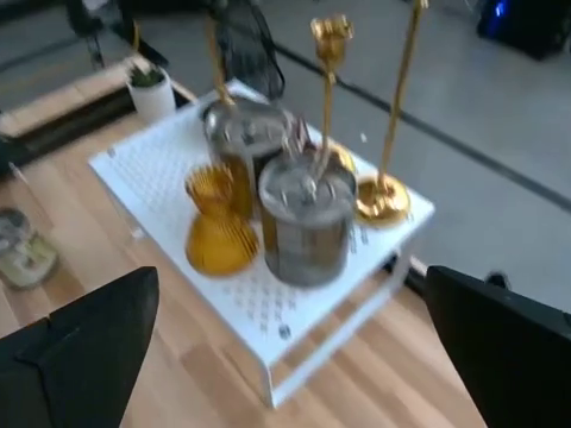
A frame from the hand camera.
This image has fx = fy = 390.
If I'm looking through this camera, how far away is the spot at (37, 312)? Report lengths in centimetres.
49.0 cm
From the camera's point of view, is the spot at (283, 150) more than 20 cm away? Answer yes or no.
Yes
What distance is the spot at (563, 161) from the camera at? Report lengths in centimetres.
185.0 cm
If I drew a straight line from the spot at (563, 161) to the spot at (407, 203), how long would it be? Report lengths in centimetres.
188.0 cm
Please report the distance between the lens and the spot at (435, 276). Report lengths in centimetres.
10.5 cm
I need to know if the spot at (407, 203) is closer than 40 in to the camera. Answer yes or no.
Yes
